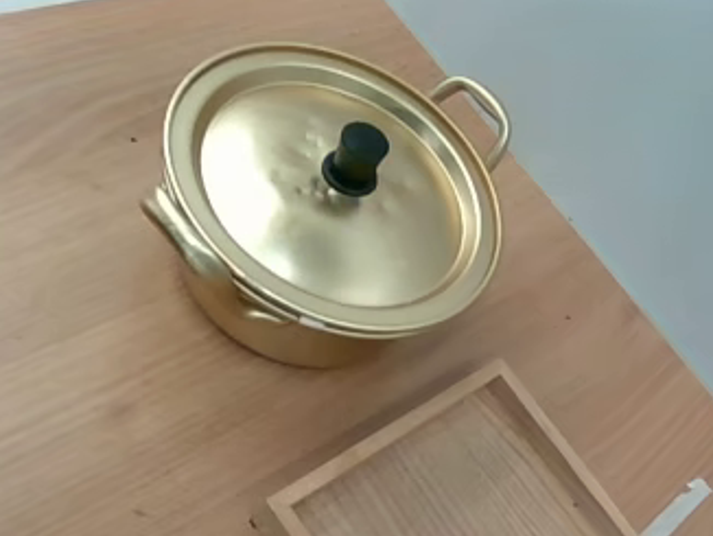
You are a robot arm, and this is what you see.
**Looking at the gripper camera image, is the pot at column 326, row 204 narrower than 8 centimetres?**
No

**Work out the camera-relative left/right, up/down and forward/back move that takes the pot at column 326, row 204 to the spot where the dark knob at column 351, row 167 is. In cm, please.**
1.1 right / 1.6 up / 0.5 back

